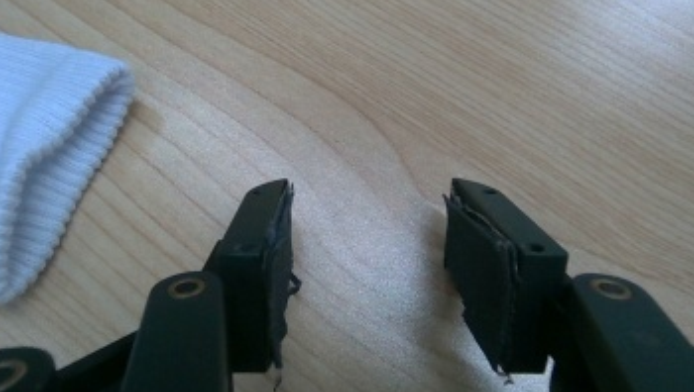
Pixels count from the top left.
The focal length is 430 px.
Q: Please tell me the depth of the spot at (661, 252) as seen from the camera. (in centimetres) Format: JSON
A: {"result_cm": 11.4}
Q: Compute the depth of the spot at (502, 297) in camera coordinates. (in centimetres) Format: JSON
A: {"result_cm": 7.2}
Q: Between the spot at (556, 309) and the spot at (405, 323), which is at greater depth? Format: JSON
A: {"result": "spot at (405, 323)"}
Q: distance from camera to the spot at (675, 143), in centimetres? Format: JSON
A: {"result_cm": 12.6}
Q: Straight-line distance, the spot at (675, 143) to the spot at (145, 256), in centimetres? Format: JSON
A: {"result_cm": 15.0}
